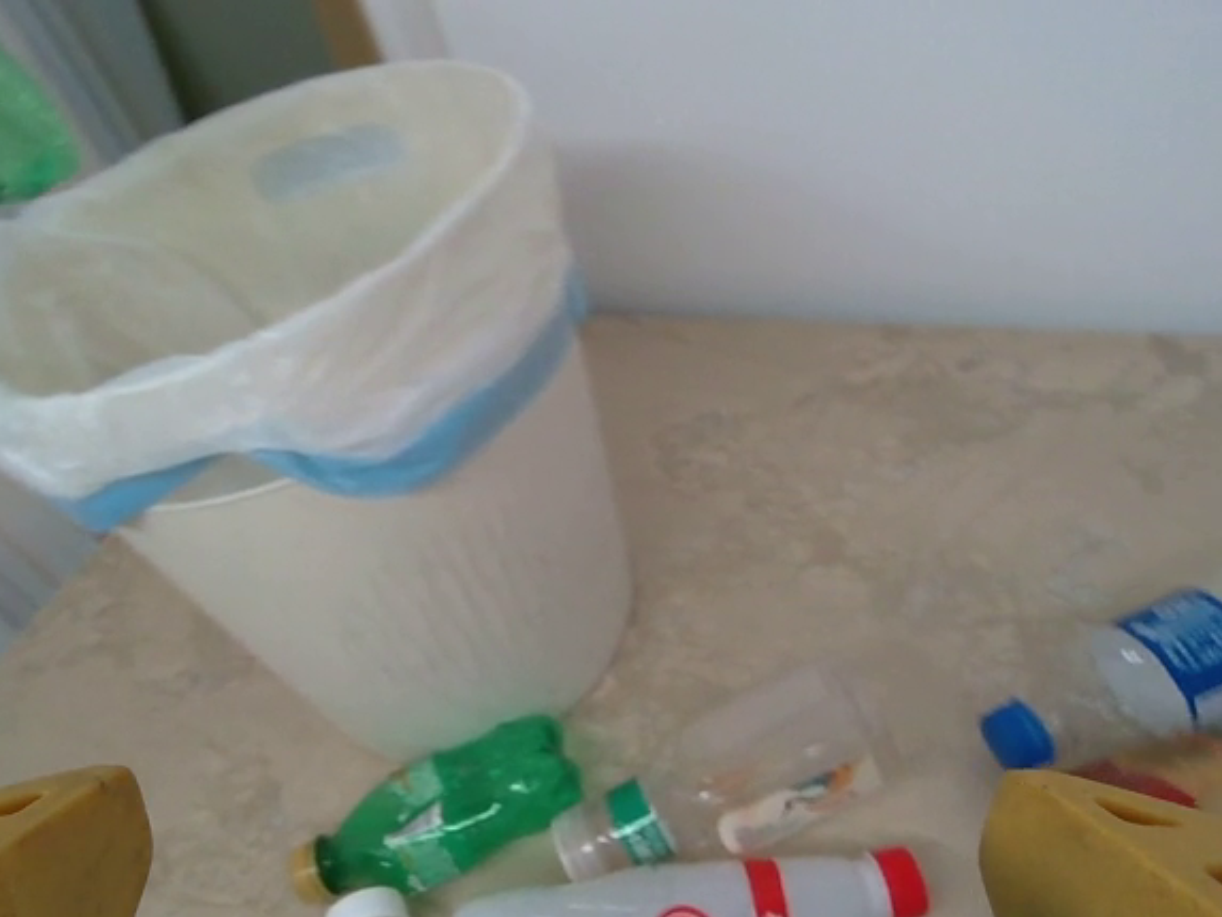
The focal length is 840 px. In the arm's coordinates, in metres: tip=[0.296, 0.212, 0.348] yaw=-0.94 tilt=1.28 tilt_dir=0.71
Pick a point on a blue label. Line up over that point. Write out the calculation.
Blue label: pixel (1191, 630)
Where the gripper would land: below the picture
Error right in the picture ≈ 0.210 m
Error up in the picture ≈ 0.183 m
Picture right, in the arm's axes = (cos(yaw), sin(yaw)) = (cos(-0.94), sin(-0.94)) = (0.590, -0.808)
Picture up, in the arm's axes = (-sin(yaw), cos(yaw)) = (0.808, 0.590)
Move = error right × picture right + error up × picture up = 0.210 × (0.590, -0.808) + 0.183 × (0.808, 0.590) = (0.272, -0.062) m
New position = tip + move = (0.296, 0.212) + (0.272, -0.062) = (0.568, 0.150) m
Distance to move = √(0.272² + (-0.062)²) = 0.279 m
Lined up before the move (within 0.02 m)? 0.279 ≥ 0.02, so no
